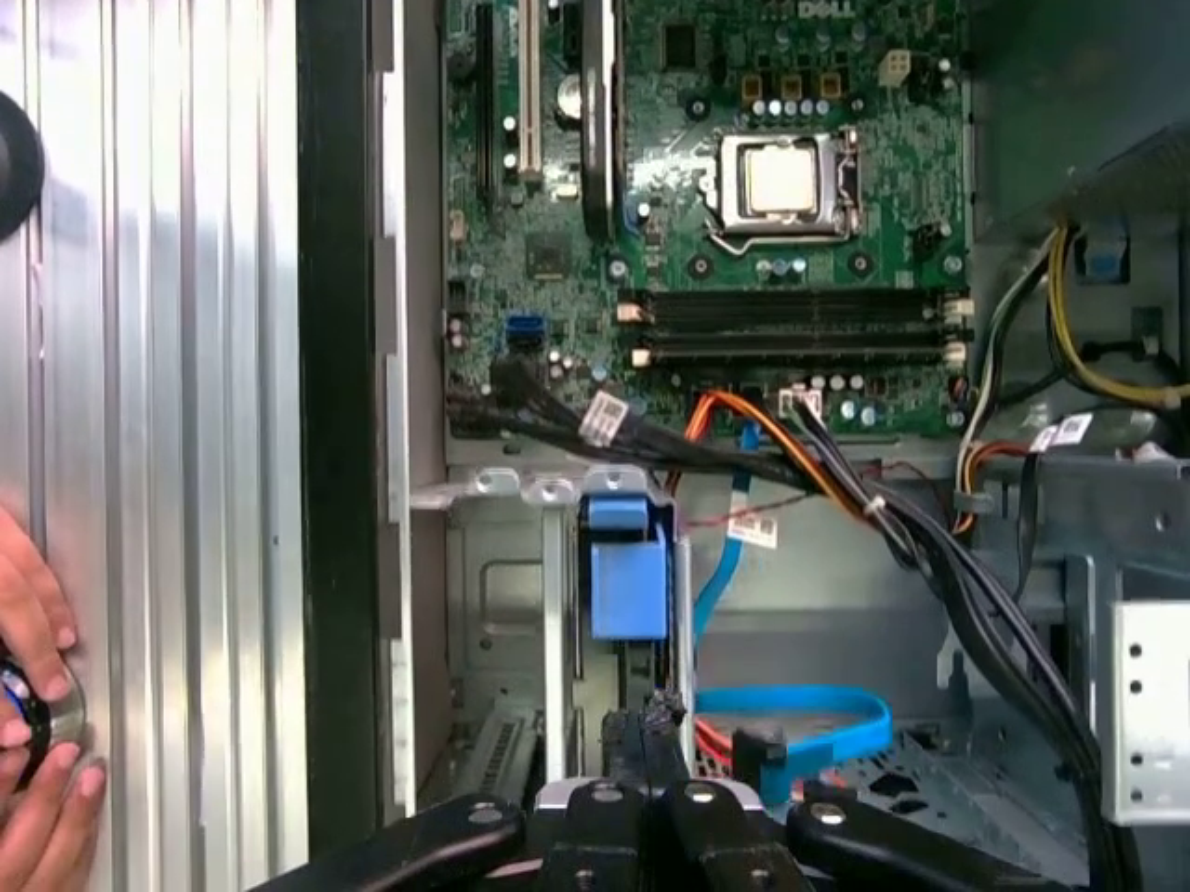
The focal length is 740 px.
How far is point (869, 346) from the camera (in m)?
0.34
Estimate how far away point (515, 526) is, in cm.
36.1
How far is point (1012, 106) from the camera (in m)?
0.32
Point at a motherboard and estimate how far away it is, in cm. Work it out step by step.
Location: (709, 194)
Endpoints: (447, 218), (964, 218)
Span in pixels = 964 - 447 = 517 px
Physical span ≈ 24.2 cm
Distance from the camera = focal length × physical span / span in pixels = 740 × 24.2 / 517 = 34.6 cm
